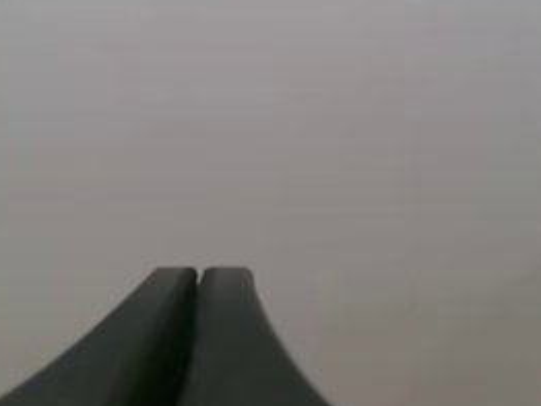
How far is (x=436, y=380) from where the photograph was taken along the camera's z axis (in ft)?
1.821

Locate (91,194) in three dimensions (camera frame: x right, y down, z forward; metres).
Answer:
(-0.112, -0.006, 0.511)

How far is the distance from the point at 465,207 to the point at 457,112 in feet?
0.209

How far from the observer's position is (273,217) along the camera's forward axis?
20.65 inches

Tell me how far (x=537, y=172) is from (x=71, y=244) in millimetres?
309

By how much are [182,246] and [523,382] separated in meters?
0.250

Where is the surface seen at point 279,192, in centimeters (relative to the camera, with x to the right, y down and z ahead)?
(0.6, -0.8, 52.2)

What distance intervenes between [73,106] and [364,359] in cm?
25.2

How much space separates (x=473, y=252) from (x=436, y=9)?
16.4 cm

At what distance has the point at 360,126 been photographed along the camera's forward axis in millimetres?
518

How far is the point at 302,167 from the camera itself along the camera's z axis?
52.0 cm

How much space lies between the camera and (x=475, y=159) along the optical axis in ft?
1.737

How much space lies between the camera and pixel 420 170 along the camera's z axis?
0.527 m

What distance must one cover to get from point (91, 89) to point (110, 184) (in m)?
0.061

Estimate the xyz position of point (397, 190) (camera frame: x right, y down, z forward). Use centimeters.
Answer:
(8.3, -0.9, 52.9)

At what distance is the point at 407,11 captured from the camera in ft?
1.663

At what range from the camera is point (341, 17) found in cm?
50.4

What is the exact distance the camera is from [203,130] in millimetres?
509
